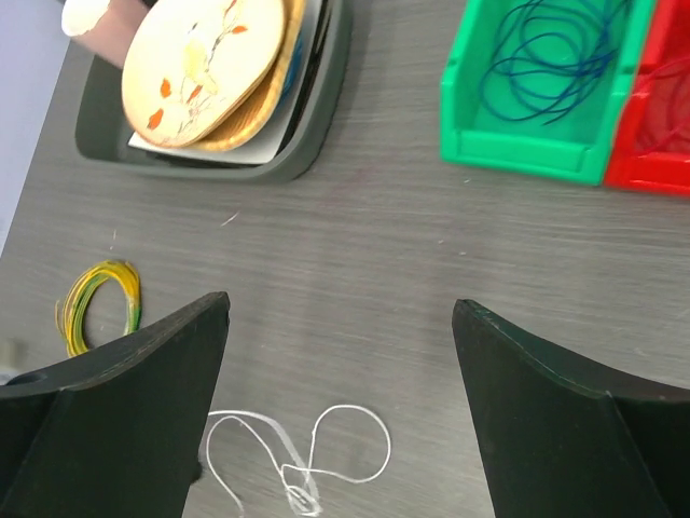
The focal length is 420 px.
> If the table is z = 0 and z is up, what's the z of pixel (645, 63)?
79mm
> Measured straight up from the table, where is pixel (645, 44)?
79mm
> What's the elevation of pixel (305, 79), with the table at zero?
35mm
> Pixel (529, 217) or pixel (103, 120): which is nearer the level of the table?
Pixel (529, 217)
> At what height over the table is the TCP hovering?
220mm
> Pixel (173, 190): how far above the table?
0mm
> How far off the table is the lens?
356mm
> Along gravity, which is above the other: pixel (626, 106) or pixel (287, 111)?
Pixel (626, 106)
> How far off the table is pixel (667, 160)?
46mm
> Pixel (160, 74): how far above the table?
78mm
